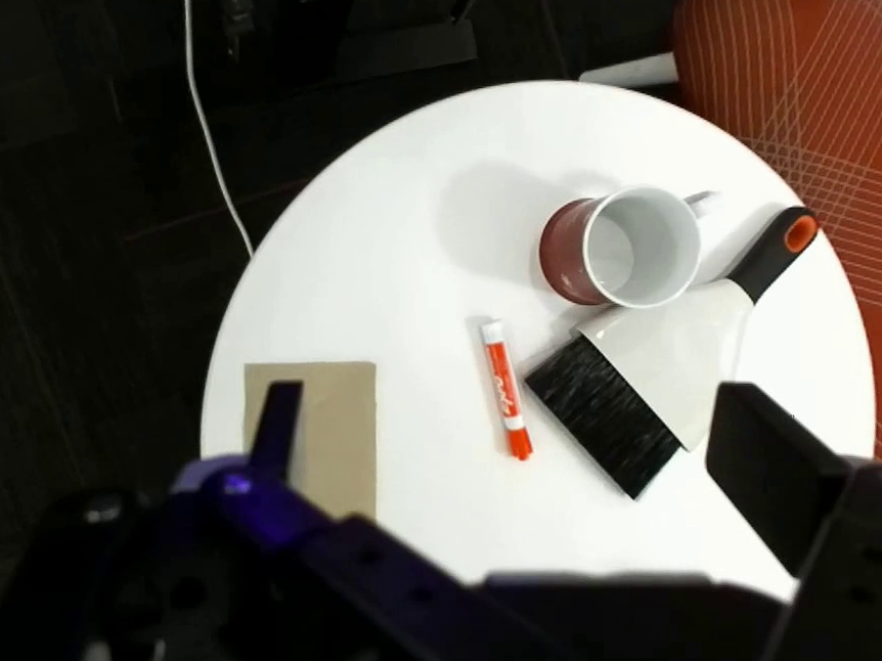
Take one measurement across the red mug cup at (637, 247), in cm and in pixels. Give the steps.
Physical size ≈ 12.1 cm
Edge pixels: (539, 247), (701, 247)
Size in the image = 701 - 539 = 162 px
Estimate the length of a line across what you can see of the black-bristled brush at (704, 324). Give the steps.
Physical size ≈ 28.1 cm
Edge pixels: (578, 441), (816, 223)
Size in the image = √((816 - 578)² + (441 - 223)²) = 323 px
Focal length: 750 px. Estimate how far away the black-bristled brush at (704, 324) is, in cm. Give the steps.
Depth = focal length × physical size / size in the image = 750 × 28.1 / 323 = 65.2 cm
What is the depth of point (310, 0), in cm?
85.8
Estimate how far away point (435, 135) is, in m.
0.617
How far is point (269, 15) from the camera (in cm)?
105.9
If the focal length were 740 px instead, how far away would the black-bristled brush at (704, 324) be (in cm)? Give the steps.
Depth = focal length × physical size / size in the image = 740 × 28.1 / 323 = 64.4 cm
